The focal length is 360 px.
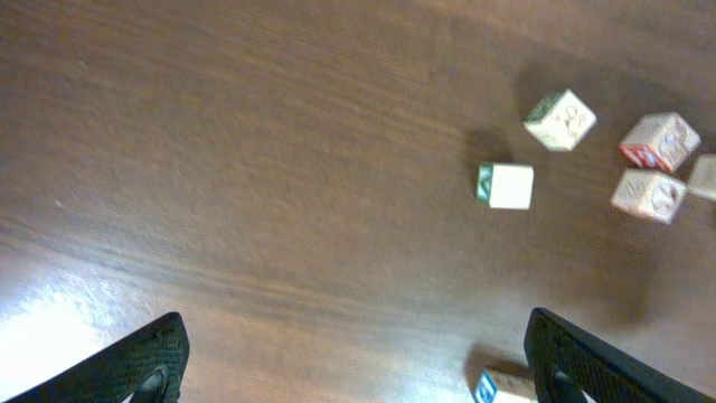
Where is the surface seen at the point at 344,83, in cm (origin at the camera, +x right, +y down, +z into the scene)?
(-1.2, -9.3, 28.2)

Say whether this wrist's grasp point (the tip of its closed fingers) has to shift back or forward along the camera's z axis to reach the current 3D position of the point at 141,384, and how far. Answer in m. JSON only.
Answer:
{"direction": "back", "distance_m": 0.018}

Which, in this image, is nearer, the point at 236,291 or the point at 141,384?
the point at 141,384

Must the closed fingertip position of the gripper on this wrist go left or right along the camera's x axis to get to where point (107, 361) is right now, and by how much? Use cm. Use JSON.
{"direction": "left", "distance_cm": 4.7}

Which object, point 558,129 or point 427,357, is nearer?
point 558,129

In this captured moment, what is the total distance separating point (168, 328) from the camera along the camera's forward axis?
0.087m

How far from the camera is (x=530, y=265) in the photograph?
31.1 centimetres

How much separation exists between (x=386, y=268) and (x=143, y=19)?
10.53 inches

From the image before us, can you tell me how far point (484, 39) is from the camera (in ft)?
0.931

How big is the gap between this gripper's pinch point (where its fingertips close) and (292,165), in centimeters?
21.0

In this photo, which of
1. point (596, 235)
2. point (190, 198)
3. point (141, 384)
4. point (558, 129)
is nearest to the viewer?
point (141, 384)

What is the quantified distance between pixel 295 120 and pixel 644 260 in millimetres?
324

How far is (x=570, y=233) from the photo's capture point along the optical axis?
30.9 centimetres

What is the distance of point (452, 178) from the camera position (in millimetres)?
297

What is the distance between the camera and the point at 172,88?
0.906 ft

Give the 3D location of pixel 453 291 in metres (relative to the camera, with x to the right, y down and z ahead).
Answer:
(0.081, 0.075, 0.310)

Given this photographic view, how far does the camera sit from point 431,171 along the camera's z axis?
0.295 metres

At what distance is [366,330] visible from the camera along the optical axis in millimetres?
310

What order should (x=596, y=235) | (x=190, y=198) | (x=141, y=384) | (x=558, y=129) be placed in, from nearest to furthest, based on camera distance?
(x=141, y=384), (x=558, y=129), (x=190, y=198), (x=596, y=235)

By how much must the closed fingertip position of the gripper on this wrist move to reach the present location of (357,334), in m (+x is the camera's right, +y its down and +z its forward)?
(0.000, 0.078, 0.215)

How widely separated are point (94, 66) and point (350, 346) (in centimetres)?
29.9

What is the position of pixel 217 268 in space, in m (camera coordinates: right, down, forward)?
(-0.116, 0.053, 0.296)

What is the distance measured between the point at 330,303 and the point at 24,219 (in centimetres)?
25.1

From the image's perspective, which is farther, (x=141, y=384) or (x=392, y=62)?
(x=392, y=62)

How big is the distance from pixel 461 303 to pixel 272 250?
0.546ft

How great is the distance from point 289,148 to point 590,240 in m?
0.266

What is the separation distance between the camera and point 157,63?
10.74 inches
